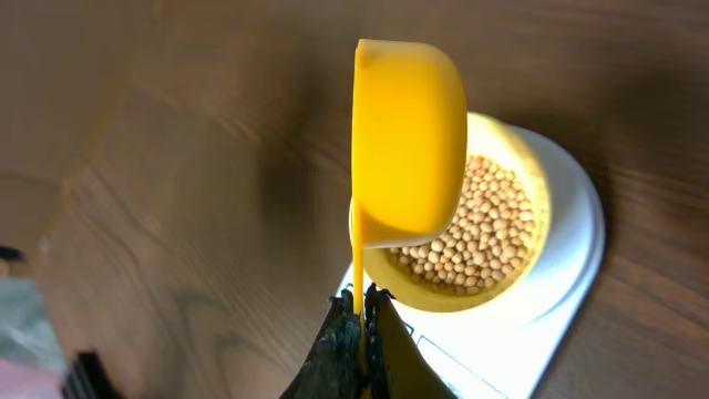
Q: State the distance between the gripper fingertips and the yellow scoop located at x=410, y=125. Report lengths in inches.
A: 2.2 inches.
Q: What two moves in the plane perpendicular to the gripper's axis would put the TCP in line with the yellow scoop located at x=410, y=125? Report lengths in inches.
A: 0.6 inches right, 1.9 inches up.
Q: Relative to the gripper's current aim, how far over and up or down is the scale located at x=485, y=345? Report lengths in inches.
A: 3.4 inches right, 4.3 inches down.
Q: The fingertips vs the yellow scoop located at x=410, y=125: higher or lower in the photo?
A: Lower.
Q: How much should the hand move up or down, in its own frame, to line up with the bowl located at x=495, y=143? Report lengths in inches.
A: 0.6 inches up.
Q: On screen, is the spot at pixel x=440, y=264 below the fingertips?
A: No.
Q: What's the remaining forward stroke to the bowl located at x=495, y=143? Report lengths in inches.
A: 5.0 inches.
